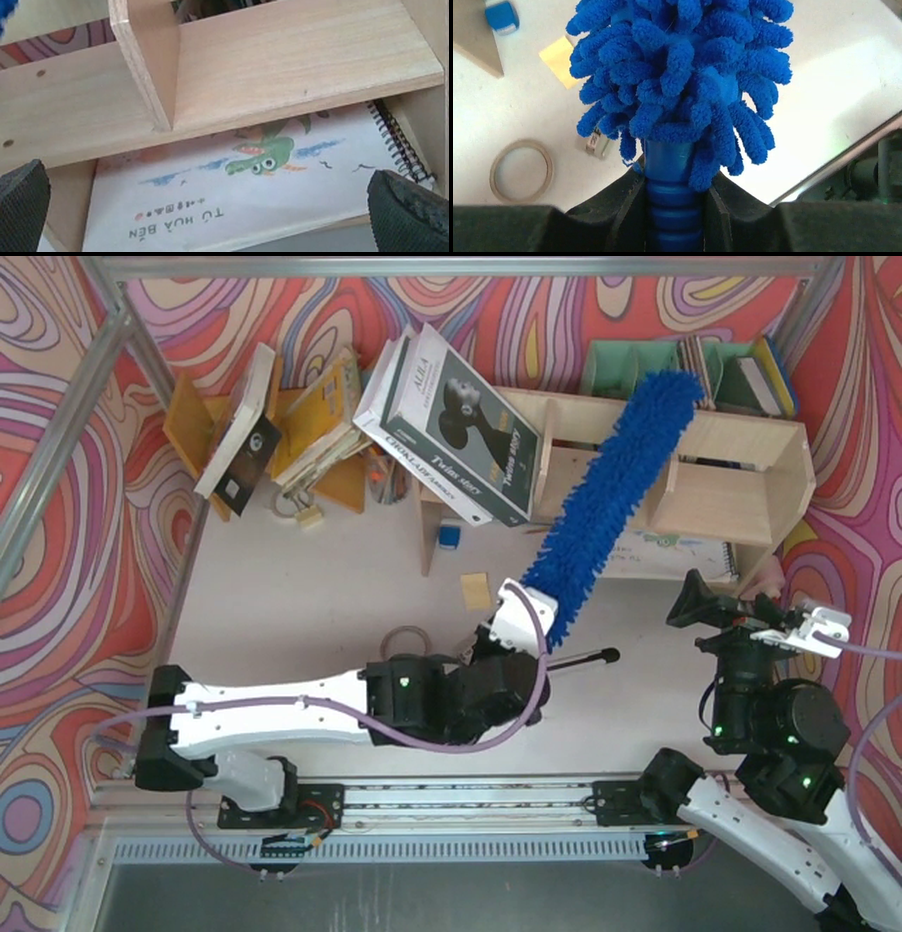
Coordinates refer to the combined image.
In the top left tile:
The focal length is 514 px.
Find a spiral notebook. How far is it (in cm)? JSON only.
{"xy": [241, 177], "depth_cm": 45.3}
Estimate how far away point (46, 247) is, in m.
0.65
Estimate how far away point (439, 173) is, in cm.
39.6
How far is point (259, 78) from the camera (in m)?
0.37
